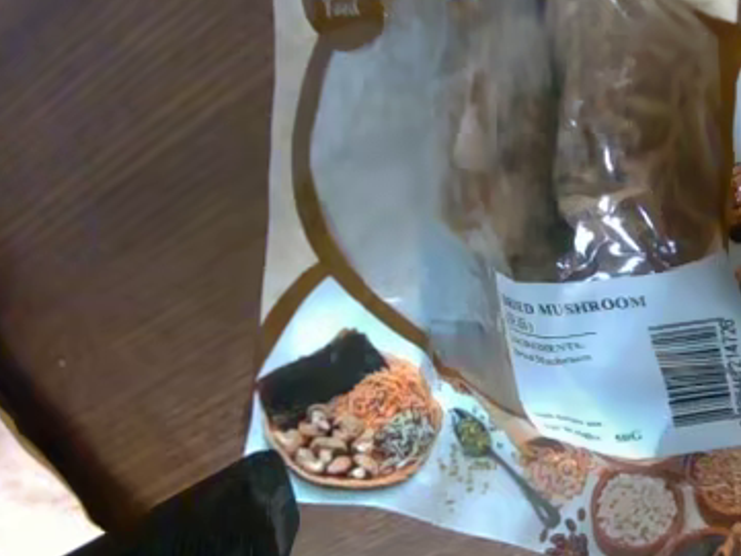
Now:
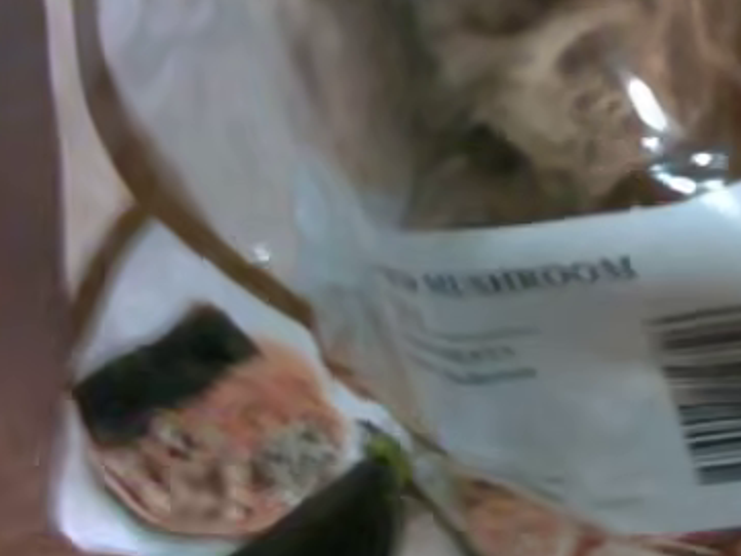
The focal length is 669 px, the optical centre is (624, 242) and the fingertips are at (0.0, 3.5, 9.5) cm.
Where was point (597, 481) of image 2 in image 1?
[620, 423]
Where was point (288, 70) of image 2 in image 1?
[454, 190]
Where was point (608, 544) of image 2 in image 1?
[620, 474]
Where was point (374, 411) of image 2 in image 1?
[466, 400]
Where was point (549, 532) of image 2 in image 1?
[580, 472]
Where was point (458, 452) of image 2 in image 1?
[533, 415]
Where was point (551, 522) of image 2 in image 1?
[582, 465]
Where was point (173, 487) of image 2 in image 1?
[319, 454]
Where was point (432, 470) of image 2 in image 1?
[503, 439]
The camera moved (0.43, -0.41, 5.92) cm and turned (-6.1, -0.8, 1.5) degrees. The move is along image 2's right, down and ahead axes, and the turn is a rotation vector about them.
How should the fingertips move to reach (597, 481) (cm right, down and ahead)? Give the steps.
In image 1: (620, 423)
Lens distortion: small
Corrected for the turn = (620, 423) rotated by (6.1, 0.8, -1.5) degrees = (633, 348)
Disparity in y = 348 - 481 = -133 px
Pixels from centre = 348 - 242 = 106 px
Depth = (focal length * move down - pixels from centre * move ahead) / disparity = (669 * (-0.41) - 106 * 5.92) / (-133) = (-274.29 - 627.52) / (-133) = -901.81 / (-133) = 6.8 cm
Right of the camera = (x - centre x) * depth / focal length = (597 - 624) * 6.8 / 669 = -0.3 cm
Down from the camera = (y - centre y) * depth / focal length = (481 - 242) * 6.8 / 669 = 2.4 cm
Offset = (right, down, depth) - fingertips = (-0.3, 2.4, 6.8) - (0.0, 3.5, 9.5) = (-0.3, -1.1, -2.7) cm
Is that point where the fingertips would close? no
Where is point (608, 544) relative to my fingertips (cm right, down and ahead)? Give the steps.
In image 1: (620, 474)
Lens distortion: small
Corrected for the turn = (620, 474) rotated by (6.1, 0.8, -1.5) degrees = (634, 397)
Disparity in y = 397 - 544 = -147 px
Pixels from centre = 397 - 242 = 155 px
Depth = (focal length * move down - pixels from centre * move ahead) / disparity = (669 * (-0.41) - 155 * 5.92) / (-147) = (-274.29 - 917.6) / (-147) = -1191.89 / (-147) = 8.1 cm
Right of the camera = (x - centre x) * depth / focal length = (608 - 624) * 8.1 / 669 = -0.2 cm
Down from the camera = (y - centre y) * depth / focal length = (544 - 242) * 8.1 / 669 = 3.7 cm
Offset = (right, down, depth) - fingertips = (-0.2, 3.7, 8.1) - (0.0, 3.5, 9.5) = (-0.2, 0.2, -1.4) cm
Is that point where the fingertips would close? yes
